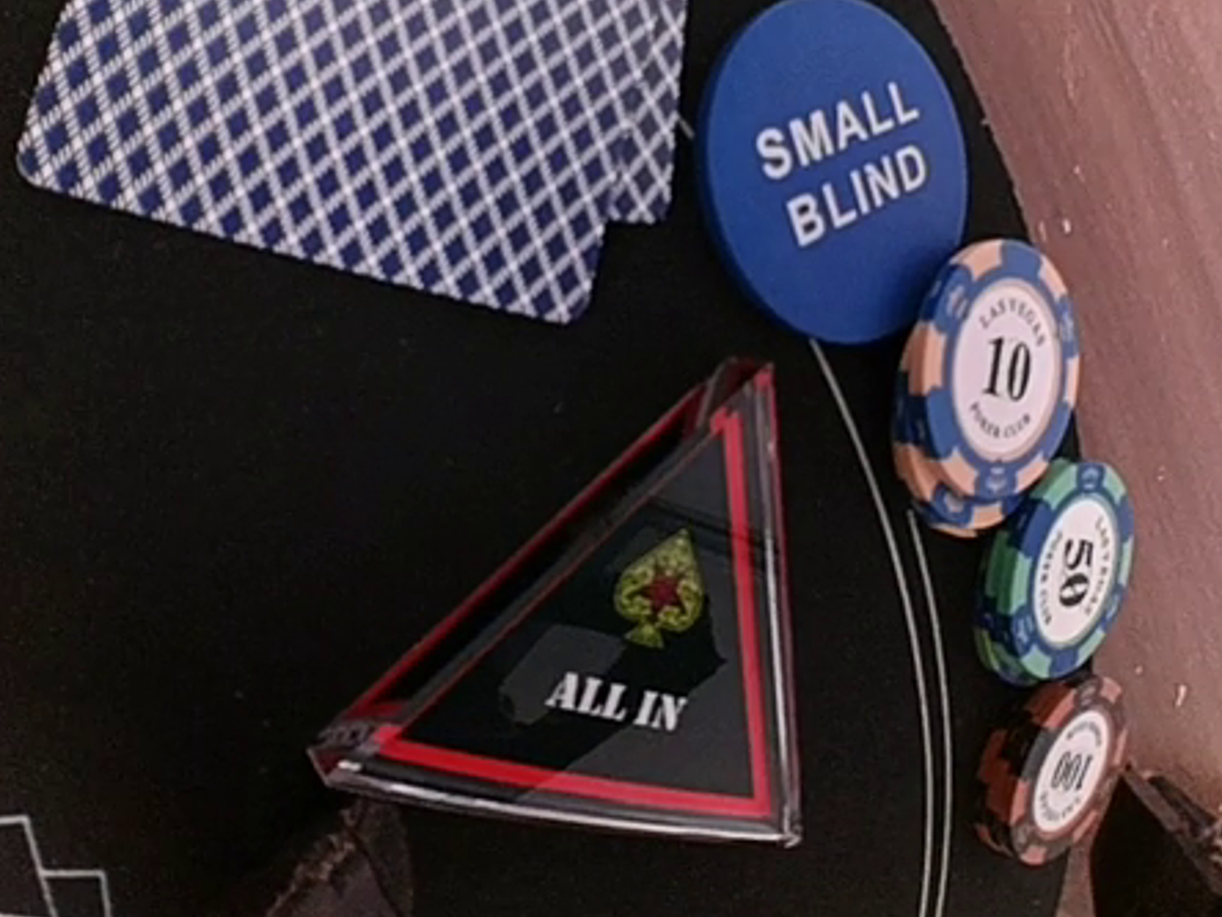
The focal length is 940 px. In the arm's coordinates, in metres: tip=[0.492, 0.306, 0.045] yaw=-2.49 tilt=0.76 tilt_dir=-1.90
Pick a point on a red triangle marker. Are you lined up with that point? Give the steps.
Red triangle marker: pixel (606, 684)
Where the gripper would land if lowered vertically: (654, 776)
Gap right in the picture ≈ -0.005 m
Gap up in the picture ≈ 0.014 m
Picture right, in the arm's axes = (cos(yaw), sin(yaw)) = (cos(-2.49), sin(-2.49)) = (-0.795, -0.606)
Picture up, in the arm's axes = (-sin(yaw), cos(yaw)) = (0.606, -0.795)
Move = gap right · picture right + gap up · picture up = -0.005 · (-0.795, -0.606) + 0.014 · (0.606, -0.795) = (0.012, -0.008) m
New position = tip + move = (0.492, 0.306) + (0.012, -0.008) = (0.504, 0.298) m
Length of the move = √(0.012² + (-0.008)²) = 0.014 m
Lined up (within 0.02 m)? 0.014 < 0.02, so yes
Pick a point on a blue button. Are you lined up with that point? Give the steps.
Blue button: pixel (832, 144)
Where the gripper would land if lowered vertically: (654, 776)
Gap right in the picture ≈ 0.028 m
Gap up in the picture ≈ 0.080 m
Picture right, in the arm's axes = (cos(yaw), sin(yaw)) = (cos(-2.49), sin(-2.49)) = (-0.795, -0.606)
Picture up, in the arm's axes = (-sin(yaw), cos(yaw)) = (0.606, -0.795)
Move = gap right · picture right + gap up · picture up = 0.028 · (-0.795, -0.606) + 0.080 · (0.606, -0.795) = (0.026, -0.081) m
New position = tip + move = (0.492, 0.306) + (0.026, -0.081) = (0.518, 0.225) m
Length of the move = √(0.026² + (-0.081)²) = 0.085 m
Lined up (within 0.02 m)? 0.085 ≥ 0.02, so no
